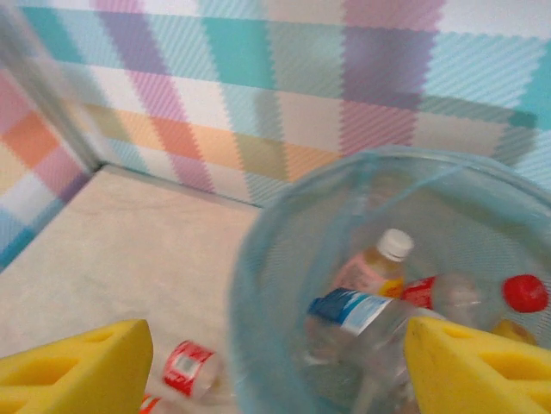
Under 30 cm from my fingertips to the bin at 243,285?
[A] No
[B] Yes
[B] Yes
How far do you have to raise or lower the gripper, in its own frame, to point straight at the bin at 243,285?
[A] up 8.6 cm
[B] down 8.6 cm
[B] down 8.6 cm
